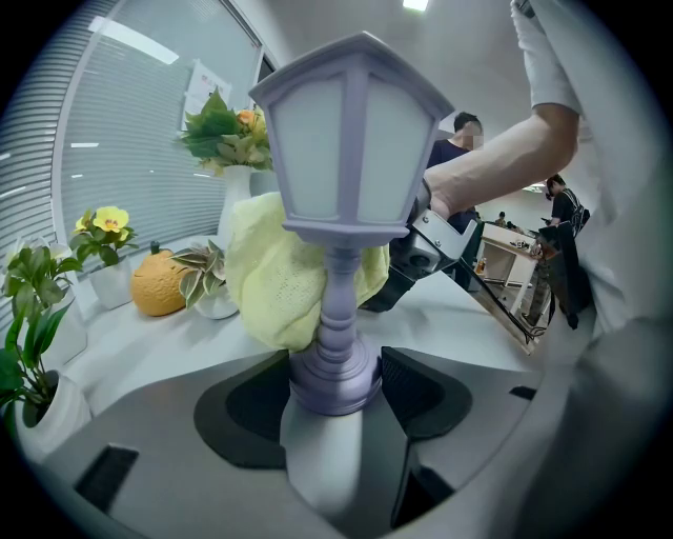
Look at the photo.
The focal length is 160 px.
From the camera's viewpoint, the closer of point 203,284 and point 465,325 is point 203,284.
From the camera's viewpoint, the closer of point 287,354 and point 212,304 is point 287,354.
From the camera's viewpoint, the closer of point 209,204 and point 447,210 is point 447,210.
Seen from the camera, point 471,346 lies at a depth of 5.3 in.
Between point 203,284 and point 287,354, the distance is 3.9 in.
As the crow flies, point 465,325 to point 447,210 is 5.8 in.
